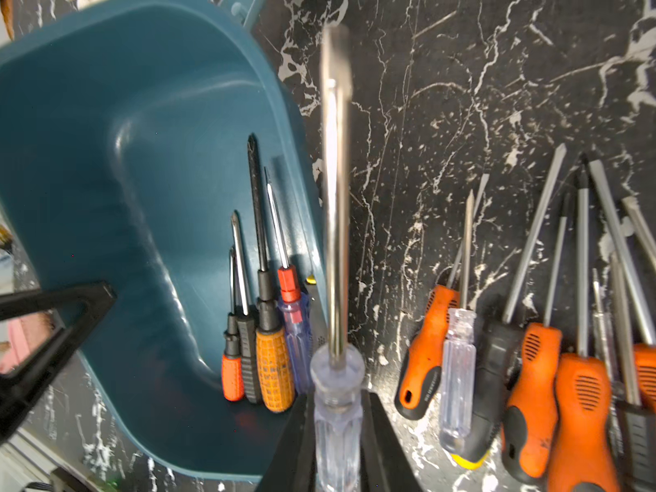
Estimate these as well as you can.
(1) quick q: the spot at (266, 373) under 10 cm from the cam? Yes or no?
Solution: no
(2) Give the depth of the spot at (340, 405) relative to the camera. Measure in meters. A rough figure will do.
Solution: 0.08 m
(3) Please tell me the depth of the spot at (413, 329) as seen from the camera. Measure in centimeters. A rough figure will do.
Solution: 19 cm
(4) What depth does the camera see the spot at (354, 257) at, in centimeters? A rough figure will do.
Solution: 21 cm
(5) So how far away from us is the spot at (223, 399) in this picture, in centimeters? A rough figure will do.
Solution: 23 cm
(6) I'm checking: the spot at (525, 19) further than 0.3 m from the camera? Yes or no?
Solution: no
